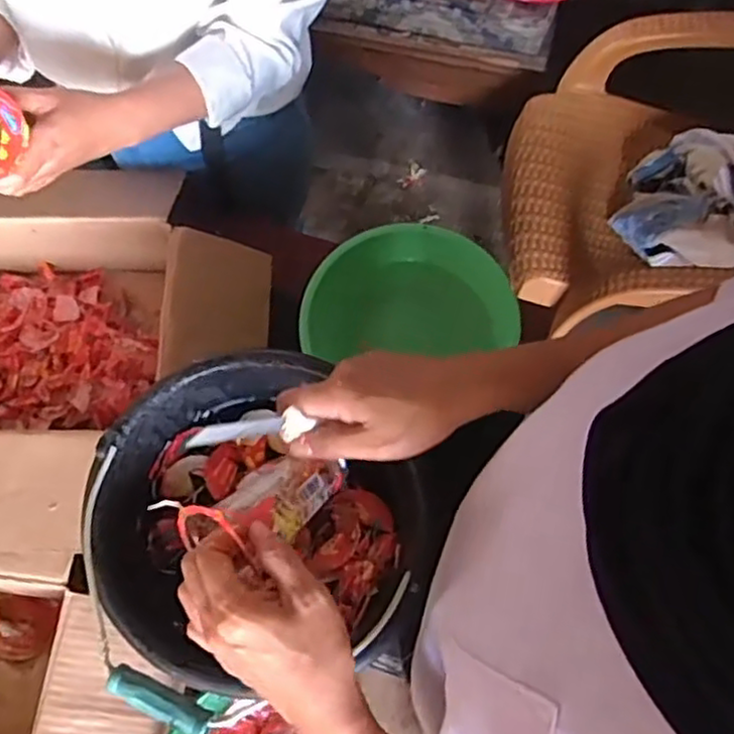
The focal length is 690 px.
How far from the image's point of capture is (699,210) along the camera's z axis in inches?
48.66

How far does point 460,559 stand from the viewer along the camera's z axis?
411 millimetres

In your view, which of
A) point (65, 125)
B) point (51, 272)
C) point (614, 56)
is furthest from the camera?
point (614, 56)

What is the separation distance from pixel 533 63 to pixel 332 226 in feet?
1.797

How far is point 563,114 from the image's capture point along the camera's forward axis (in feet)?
4.634

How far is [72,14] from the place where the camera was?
651mm

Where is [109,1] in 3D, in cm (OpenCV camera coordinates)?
(-24.0, -34.0, 64.3)

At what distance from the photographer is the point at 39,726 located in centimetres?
57.4

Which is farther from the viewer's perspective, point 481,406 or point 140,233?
point 140,233

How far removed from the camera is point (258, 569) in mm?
407

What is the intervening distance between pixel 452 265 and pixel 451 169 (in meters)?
1.100

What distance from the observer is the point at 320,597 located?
390 mm

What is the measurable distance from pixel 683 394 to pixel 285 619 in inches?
9.36

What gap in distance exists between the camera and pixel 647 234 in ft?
4.174

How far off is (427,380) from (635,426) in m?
0.171

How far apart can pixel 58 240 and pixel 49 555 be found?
1.187 ft

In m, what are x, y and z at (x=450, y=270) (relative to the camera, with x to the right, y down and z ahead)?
(0.096, -0.111, 0.804)

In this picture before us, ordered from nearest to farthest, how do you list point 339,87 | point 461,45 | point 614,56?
point 614,56 < point 461,45 < point 339,87

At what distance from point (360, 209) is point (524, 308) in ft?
2.993

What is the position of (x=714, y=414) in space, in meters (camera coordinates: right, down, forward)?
(0.128, 0.018, 0.259)

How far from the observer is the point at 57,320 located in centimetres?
81.3

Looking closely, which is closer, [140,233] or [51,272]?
[140,233]

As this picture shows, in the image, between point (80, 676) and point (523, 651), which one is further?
point (80, 676)
